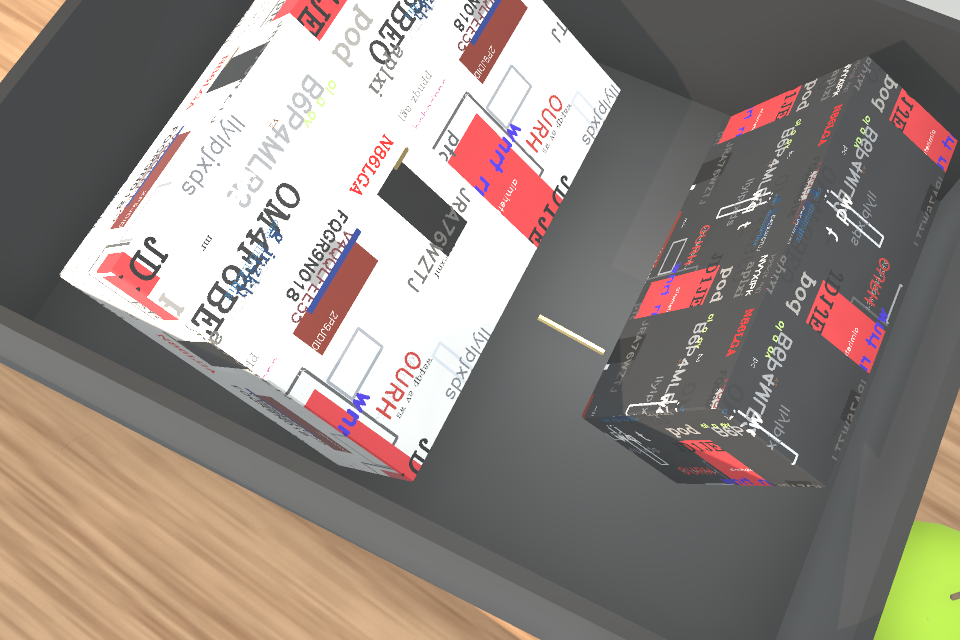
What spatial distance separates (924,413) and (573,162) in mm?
198

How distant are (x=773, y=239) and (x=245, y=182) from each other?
0.212 metres

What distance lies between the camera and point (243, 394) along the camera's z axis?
45.5 centimetres

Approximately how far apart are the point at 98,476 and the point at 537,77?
281 millimetres

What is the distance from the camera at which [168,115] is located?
564 millimetres

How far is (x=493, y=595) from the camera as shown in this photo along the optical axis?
1.367 feet

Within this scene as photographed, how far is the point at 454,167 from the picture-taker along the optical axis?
1.517 feet

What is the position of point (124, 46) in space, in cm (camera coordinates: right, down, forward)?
(-16.9, -13.0, 50.1)

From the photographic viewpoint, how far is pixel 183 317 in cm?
38.7

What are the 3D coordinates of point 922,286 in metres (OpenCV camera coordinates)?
(0.211, -0.016, 0.502)

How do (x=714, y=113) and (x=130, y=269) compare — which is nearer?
(x=130, y=269)

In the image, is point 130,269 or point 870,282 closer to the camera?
point 130,269

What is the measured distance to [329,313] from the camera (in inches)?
16.71

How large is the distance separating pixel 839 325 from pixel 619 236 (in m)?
0.147

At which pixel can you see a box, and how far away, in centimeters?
[776, 285], 41.3 centimeters

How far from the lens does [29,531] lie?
1.609 ft

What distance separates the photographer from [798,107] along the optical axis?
1.565ft

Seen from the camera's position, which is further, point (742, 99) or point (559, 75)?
point (742, 99)
